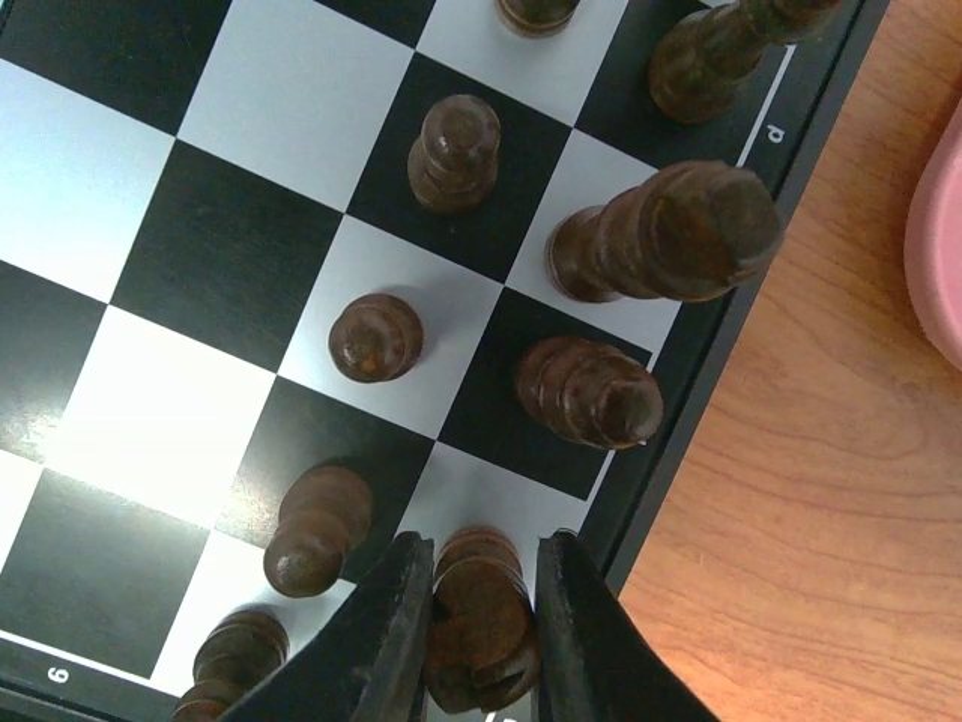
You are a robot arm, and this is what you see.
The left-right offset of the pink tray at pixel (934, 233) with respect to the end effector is nine centimetres to the right.
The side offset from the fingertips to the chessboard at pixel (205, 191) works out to five centimetres to the left.
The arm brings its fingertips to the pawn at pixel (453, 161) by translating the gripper one centimetre to the left, six centimetres up and one centimetre forward.
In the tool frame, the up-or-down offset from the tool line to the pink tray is four centimetres up.
